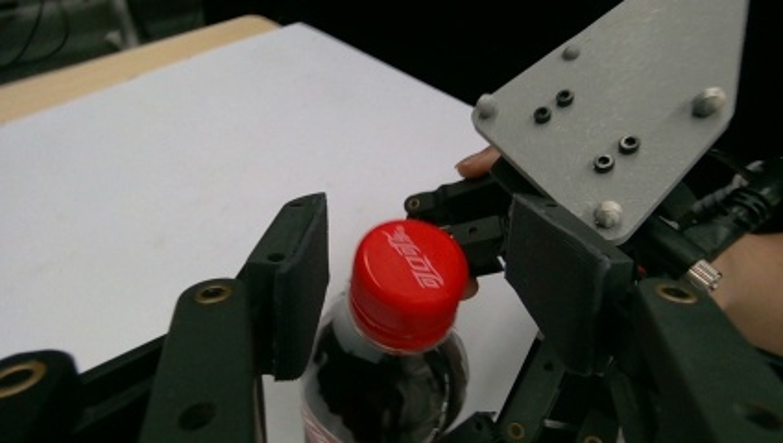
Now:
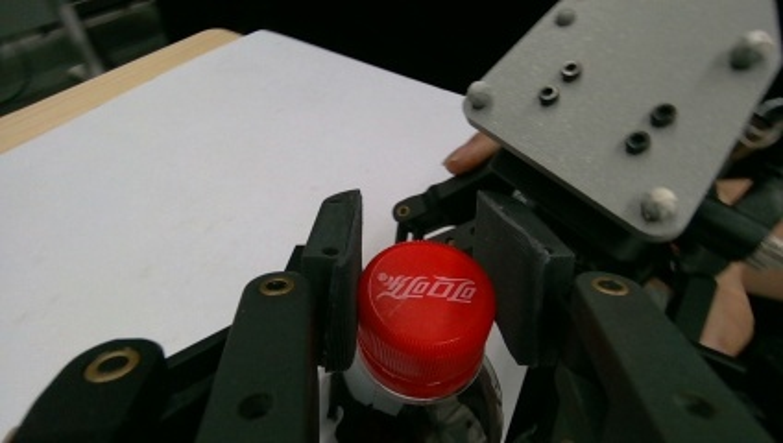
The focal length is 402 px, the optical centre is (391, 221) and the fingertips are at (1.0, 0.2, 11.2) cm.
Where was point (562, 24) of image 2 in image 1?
[567, 58]
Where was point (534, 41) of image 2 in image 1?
[542, 68]
